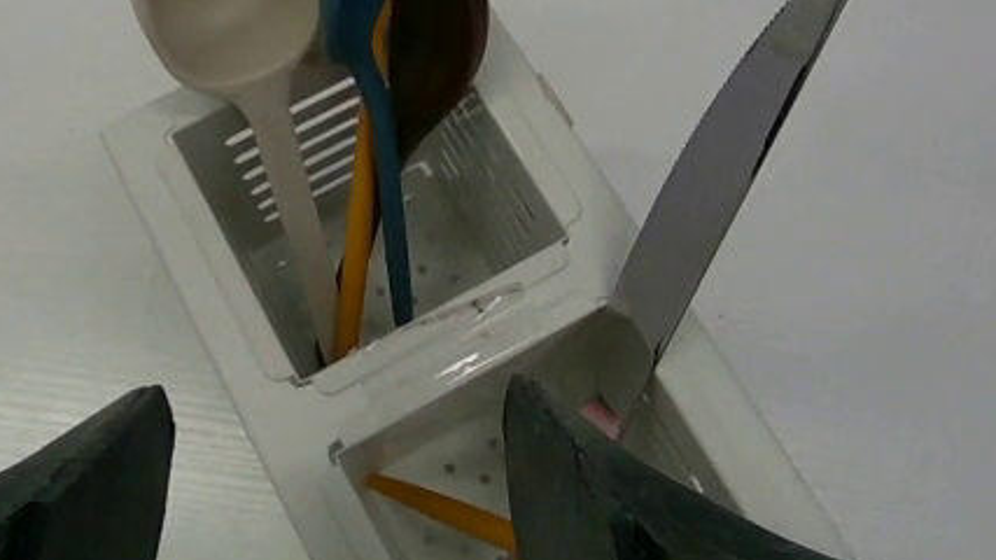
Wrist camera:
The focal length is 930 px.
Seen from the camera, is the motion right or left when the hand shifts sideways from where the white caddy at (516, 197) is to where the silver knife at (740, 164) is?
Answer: Right
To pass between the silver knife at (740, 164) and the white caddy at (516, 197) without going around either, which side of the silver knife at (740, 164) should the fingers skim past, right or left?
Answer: Left
